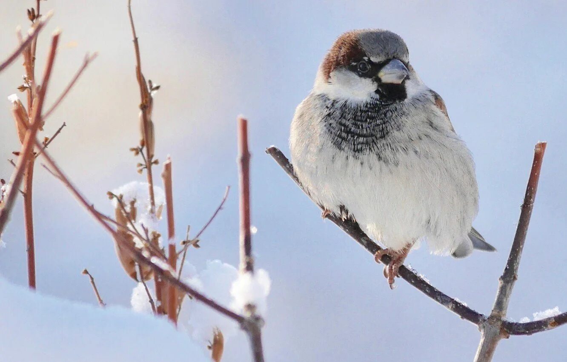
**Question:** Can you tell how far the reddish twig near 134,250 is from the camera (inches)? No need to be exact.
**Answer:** I'd say 14 inches.

